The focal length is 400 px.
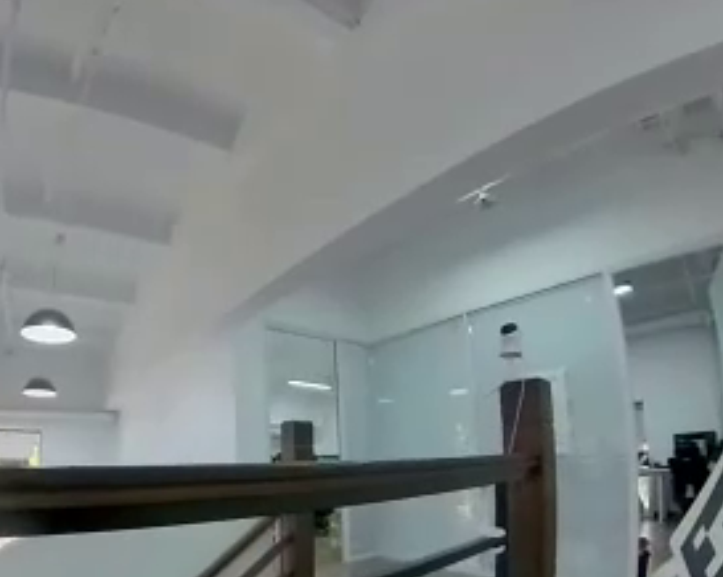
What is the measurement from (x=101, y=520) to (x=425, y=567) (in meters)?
0.68

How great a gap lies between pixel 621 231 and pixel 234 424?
3421 mm

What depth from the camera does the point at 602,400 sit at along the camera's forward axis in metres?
2.83

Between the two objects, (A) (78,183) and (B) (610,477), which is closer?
(B) (610,477)

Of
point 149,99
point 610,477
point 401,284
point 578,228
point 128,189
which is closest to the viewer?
point 610,477

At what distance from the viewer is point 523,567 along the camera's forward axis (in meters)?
1.04

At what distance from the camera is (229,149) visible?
3.42m

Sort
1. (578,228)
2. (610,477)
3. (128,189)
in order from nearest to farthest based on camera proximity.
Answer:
(610,477) < (578,228) < (128,189)

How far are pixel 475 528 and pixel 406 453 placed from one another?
101.4cm

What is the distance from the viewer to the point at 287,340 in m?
3.98

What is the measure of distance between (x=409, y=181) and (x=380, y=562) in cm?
347.4

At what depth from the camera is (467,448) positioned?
342.6 centimetres

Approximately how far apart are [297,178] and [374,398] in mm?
2590

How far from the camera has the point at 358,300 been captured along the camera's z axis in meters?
4.62

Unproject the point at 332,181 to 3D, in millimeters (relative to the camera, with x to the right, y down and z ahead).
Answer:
(-153, -606, 2364)

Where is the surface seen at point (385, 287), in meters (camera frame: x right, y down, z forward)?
(0.257, -0.018, 4.512)

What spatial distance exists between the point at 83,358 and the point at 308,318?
12.145 ft

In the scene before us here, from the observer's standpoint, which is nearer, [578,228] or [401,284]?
[578,228]

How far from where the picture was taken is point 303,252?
2406 mm

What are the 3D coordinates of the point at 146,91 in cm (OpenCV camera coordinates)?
(-149.9, -158.9, 282.7)

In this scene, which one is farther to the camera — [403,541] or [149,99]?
[403,541]

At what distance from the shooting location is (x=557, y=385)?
3.10 m

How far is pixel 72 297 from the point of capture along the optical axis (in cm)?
428.4
